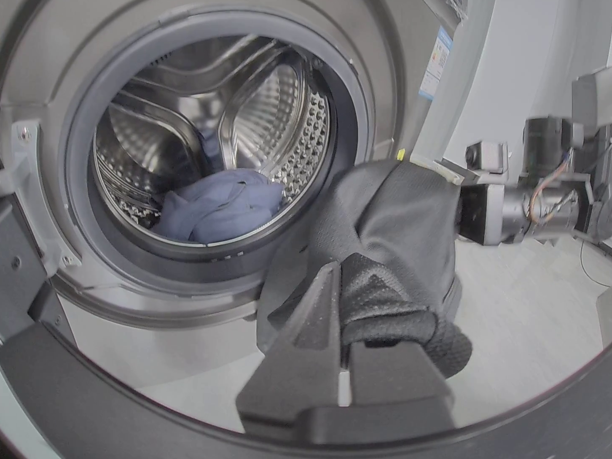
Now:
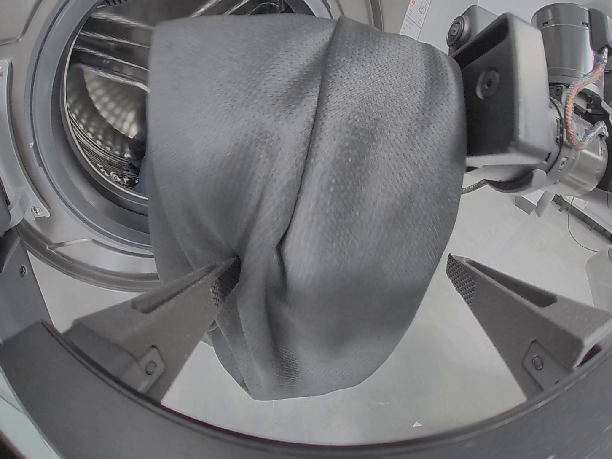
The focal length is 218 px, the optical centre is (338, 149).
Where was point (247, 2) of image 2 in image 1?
[270, 47]
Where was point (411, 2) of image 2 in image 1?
[431, 58]
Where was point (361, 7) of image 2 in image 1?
[385, 70]
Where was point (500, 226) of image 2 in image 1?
[513, 258]
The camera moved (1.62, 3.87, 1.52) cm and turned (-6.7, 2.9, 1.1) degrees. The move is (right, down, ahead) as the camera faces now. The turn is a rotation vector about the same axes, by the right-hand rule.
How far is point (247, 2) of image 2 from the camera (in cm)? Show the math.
In image 1: (270, 47)
Lens distortion: too large to triangulate
Depth ≈ 37.7 cm
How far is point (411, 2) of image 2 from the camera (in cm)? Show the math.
In image 1: (431, 58)
Lens distortion: too large to triangulate
Depth ≈ 26.8 cm
